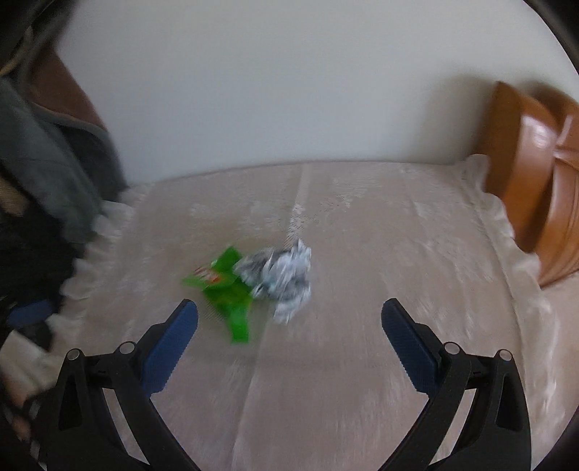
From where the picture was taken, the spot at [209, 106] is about 289 mm away.
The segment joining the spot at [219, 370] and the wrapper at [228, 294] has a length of 75 mm.
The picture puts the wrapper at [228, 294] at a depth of 190 mm.
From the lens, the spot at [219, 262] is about 216 mm away.
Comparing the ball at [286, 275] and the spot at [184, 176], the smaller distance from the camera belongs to the ball at [286, 275].
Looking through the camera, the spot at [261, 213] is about 290 mm away.
